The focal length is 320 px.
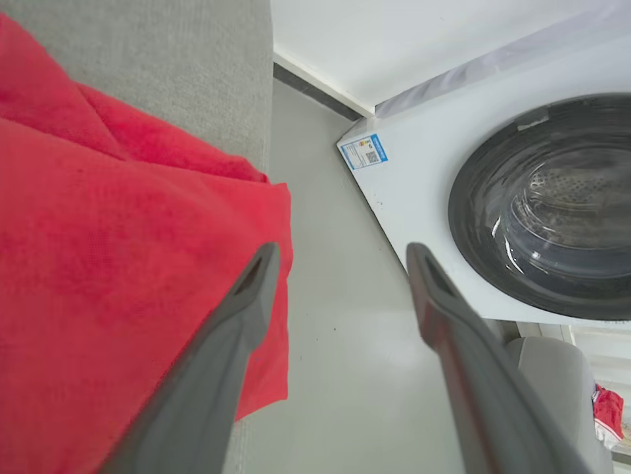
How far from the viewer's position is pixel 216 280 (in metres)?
0.16

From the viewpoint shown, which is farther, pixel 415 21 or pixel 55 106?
pixel 415 21

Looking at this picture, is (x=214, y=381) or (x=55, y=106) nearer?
(x=214, y=381)

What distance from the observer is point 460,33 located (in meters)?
0.57

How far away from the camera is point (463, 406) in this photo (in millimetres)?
63

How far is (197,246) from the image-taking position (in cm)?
14.8

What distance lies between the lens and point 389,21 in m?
0.56

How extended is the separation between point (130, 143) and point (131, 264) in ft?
0.20

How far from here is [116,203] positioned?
0.12 m

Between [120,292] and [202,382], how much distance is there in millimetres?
80

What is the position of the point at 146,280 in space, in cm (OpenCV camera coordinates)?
(-6.7, 1.7, 13.1)

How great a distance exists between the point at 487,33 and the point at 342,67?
28.9 centimetres

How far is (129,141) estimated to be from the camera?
0.15 m

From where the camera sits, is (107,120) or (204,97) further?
(204,97)

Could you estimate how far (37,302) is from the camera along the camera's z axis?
103 millimetres

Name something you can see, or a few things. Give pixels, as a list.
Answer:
- pale floor (327, 276)
- blue-edged sticker (364, 152)
- dark round door (603, 205)
- white washing machine (419, 164)

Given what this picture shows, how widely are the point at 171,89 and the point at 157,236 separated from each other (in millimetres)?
91

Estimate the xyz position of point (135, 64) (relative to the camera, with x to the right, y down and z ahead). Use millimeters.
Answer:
(-90, -87, 163)
